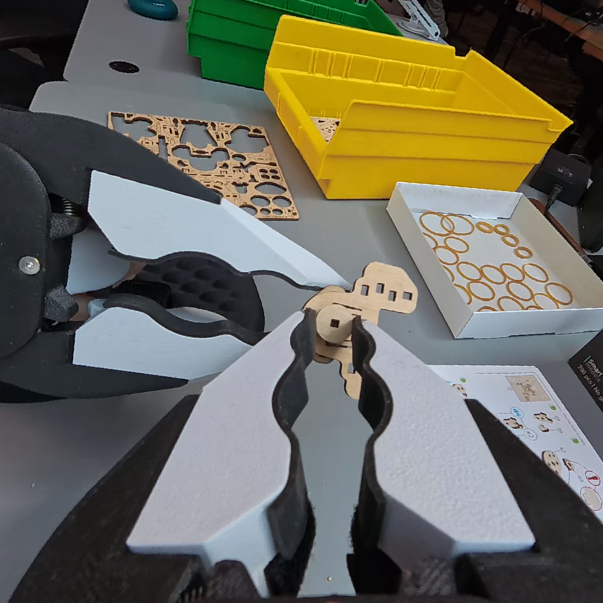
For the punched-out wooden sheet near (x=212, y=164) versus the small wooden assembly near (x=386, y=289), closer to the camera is the small wooden assembly.
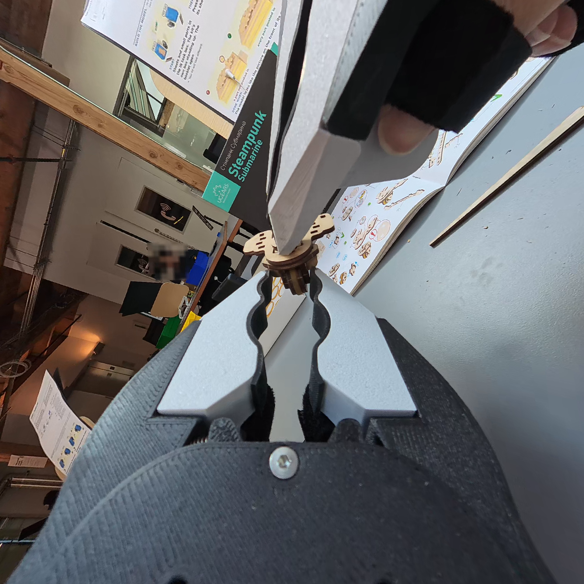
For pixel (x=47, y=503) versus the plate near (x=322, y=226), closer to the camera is the plate near (x=322, y=226).
